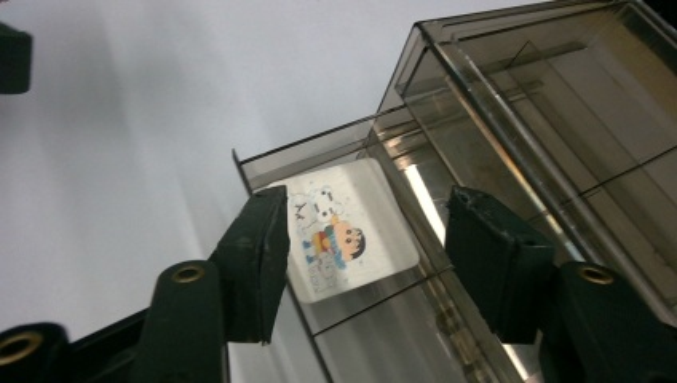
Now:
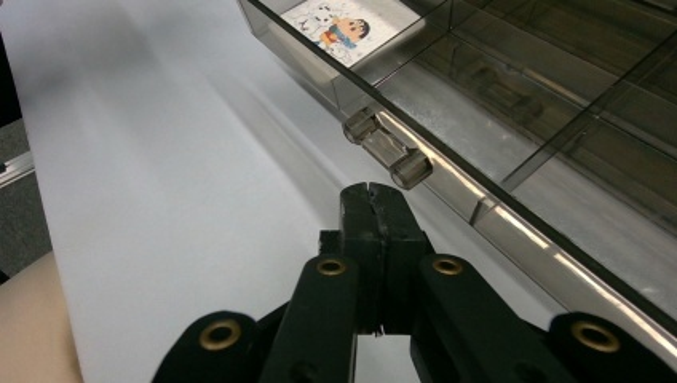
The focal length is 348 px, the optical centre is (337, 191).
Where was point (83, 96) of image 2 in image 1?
[25, 149]
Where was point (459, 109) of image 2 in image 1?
[423, 319]
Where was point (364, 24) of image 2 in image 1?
[361, 239]
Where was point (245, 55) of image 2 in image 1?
[230, 159]
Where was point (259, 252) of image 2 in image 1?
out of view
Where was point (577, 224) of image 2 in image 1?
out of view
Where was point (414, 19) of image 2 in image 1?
[411, 254]
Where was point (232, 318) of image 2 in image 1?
on the gripper
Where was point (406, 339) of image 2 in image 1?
out of view
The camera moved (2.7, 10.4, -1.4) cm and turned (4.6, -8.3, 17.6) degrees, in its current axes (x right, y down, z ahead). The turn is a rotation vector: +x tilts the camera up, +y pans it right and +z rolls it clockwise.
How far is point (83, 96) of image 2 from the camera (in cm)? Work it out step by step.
Match in image 1: (25, 149)
Lens distortion: small
Corrected for the turn = (25, 149) rotated by (-4.6, 8.3, -17.6) degrees = (110, 259)
Shift in y = 259 - 96 = 163 px
Pixels from centre = 259 - 191 = 68 px
Depth = (focal length * move down - pixels from centre * move ahead) / shift = (348 * 10.4 - 68 * (-1.4)) / 163 = (3619.2 - (-95.2)) / 163 = 3714.4 / 163 = 22.8 cm
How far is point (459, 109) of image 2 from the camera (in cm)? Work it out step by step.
Match in image 1: (423, 319)
Lens distortion: small
Corrected for the turn = (423, 319) rotated by (-4.6, 8.3, -17.6) degrees = (525, 316)
Shift in y = 316 - 109 = 207 px
Pixels from centre = 316 - 191 = 125 px
Depth = (focal length * move down - pixels from centre * move ahead) / shift = (348 * 10.4 - 125 * (-1.4)) / 207 = (3619.2 - (-175)) / 207 = 3794.2 / 207 = 18.3 cm
